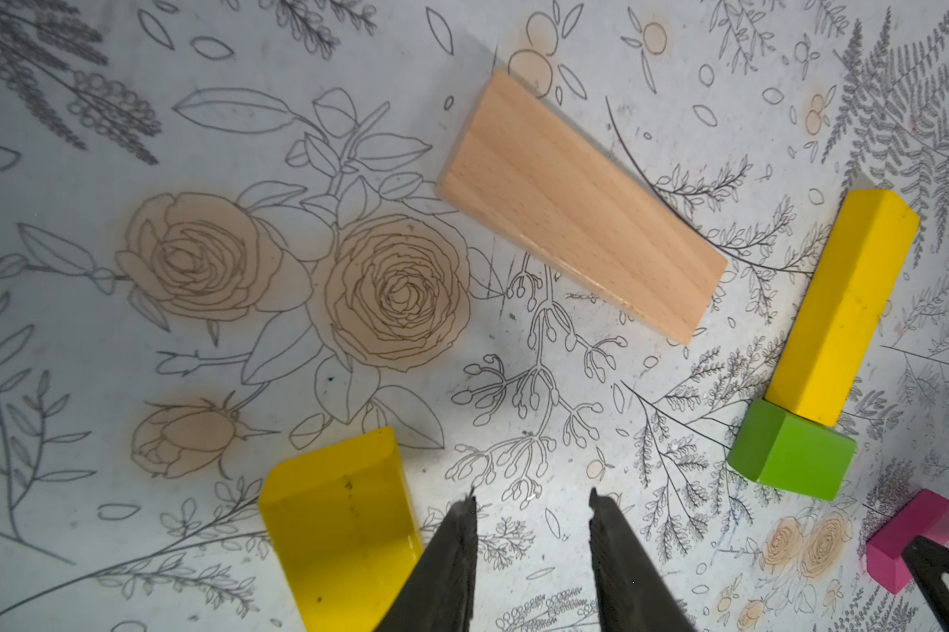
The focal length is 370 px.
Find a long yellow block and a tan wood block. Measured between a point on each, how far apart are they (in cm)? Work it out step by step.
Long yellow block: at (875, 226), depth ≈ 14.6 cm
Tan wood block: at (526, 176), depth ≈ 9.1 cm
Difference in the image plane ≈ 13.8 cm
Depth difference = 14.6 - 9.1 = 5.5 cm
Straight-line distance = sqrt(difference in the image plane^2 + depth difference^2) = sqrt(13.8^2 + 5.5^2) = 14.9 cm
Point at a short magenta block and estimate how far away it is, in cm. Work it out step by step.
Location: (927, 516)
Opposite edges: (873, 577), (948, 499)
Apparent size = sqrt((948 - 873)^2 + (577 - 499)^2) = 108 px
Real size ≈ 6.7 cm
Distance = focal length * real size / apparent size = 370 * 6.7 / 108 = 23.0 cm
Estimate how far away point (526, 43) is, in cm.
9.8
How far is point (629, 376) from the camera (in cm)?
13.3
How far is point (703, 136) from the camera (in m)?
0.125
